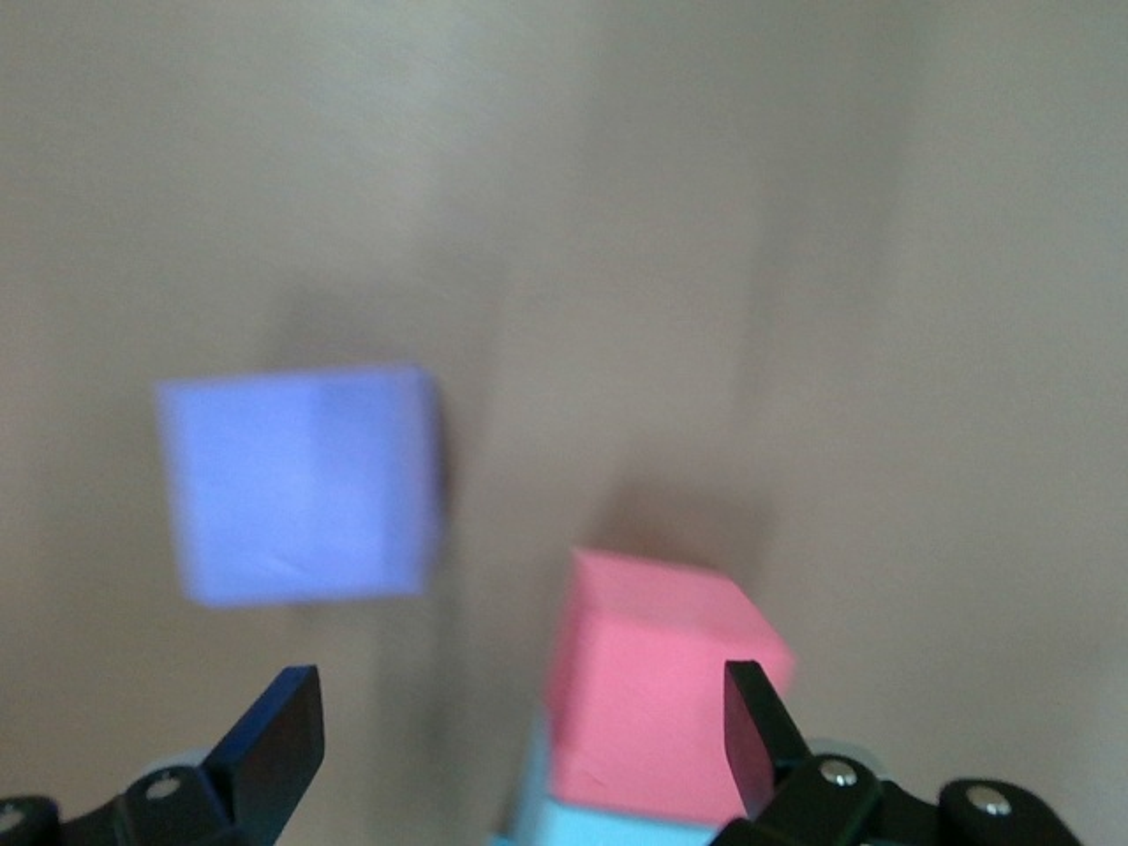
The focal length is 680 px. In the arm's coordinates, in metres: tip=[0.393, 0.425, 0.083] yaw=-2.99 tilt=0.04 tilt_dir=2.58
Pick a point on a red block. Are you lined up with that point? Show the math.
Red block: pixel (653, 630)
Going straight down, the gripper lands at: (528, 555)
Gap right in the image ≈ 0.035 m
Gap up in the image ≈ -0.001 m
Image right, in the arm's axes = (cos(yaw), sin(yaw)) = (cos(-2.99), sin(-2.99)) = (-0.989, -0.151)
Image up, in the arm's axes = (-sin(yaw), cos(yaw)) = (0.151, -0.989)
Move = gap right × image right + gap up × image up = 0.035 × (-0.989, -0.151) + (-0.001) × (0.151, -0.989) = (-0.035, -0.004) m
New position = tip + move = (0.393, 0.425) + (-0.035, -0.004) = (0.358, 0.421) m
Distance to move = √((-0.035)² + (-0.004)²) = 0.035 m
Lined up (within 0.02 m)? 0.035 ≥ 0.02, so no
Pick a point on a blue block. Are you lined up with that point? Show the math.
Blue block: pixel (307, 476)
Going straight down, the gripper lands at: (528, 555)
Gap right in the image ≈ -0.056 m
Gap up in the image ≈ 0.045 m
Image right, in the arm's axes = (cos(yaw), sin(yaw)) = (cos(-2.99), sin(-2.99)) = (-0.989, -0.151)
Image up, in the arm's axes = (-sin(yaw), cos(yaw)) = (0.151, -0.989)
Move = gap right × image right + gap up × image up = -0.056 × (-0.989, -0.151) + 0.045 × (0.151, -0.989) = (0.062, -0.036) m
New position = tip + move = (0.393, 0.425) + (0.062, -0.036) = (0.455, 0.389) m
Distance to move = √(0.062² + (-0.036)²) = 0.072 m
Lined up (within 0.02 m)? 0.072 ≥ 0.02, so no
